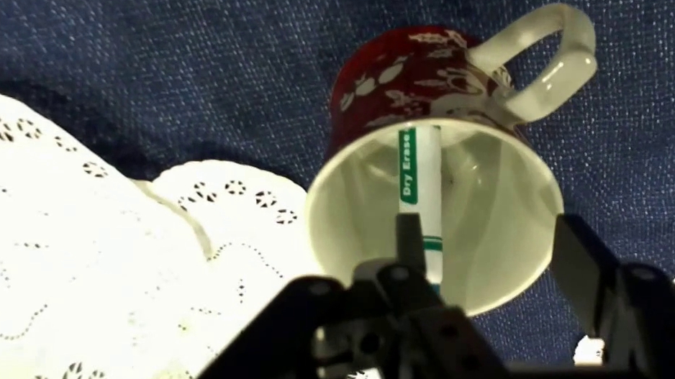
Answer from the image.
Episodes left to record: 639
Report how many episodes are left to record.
639 episodes
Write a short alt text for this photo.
Robot gripper over a mug containing a dry erase marker
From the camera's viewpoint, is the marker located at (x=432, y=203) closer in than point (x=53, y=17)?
yes
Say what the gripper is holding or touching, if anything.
Possibly the marker in the mug, but it's unclear
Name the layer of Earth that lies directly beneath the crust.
The mantle
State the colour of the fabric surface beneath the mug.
The fabric is dark blue.
